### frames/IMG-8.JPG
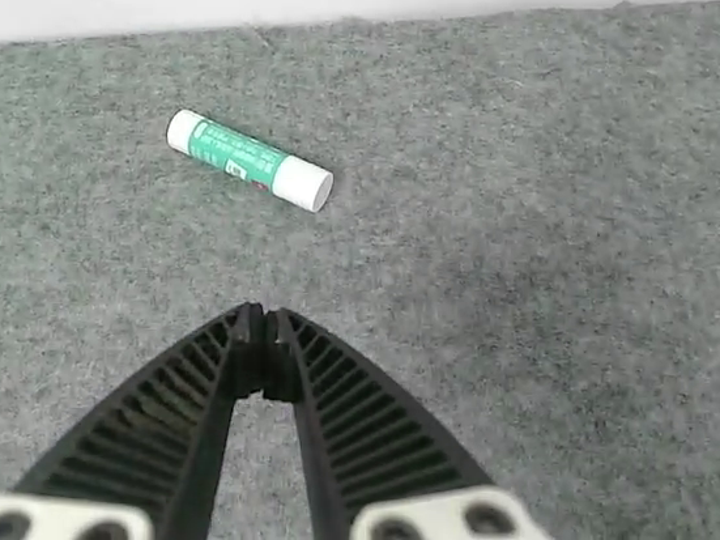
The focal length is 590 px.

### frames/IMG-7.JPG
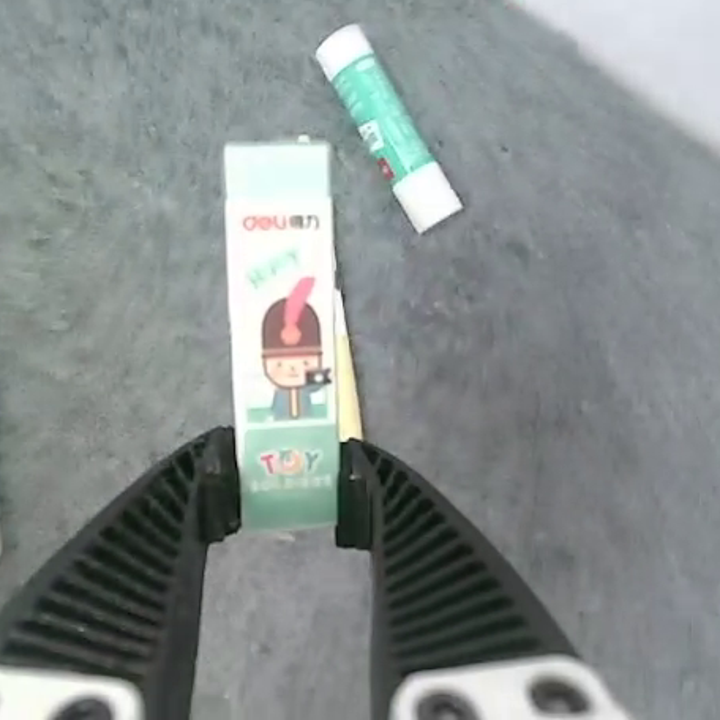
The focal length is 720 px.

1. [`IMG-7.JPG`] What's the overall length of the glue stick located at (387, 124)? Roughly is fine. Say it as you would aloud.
Eight centimetres
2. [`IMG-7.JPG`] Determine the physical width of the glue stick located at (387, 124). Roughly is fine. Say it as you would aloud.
Two centimetres
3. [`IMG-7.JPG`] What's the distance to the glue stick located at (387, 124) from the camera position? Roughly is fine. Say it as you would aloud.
Twenty-eight centimetres
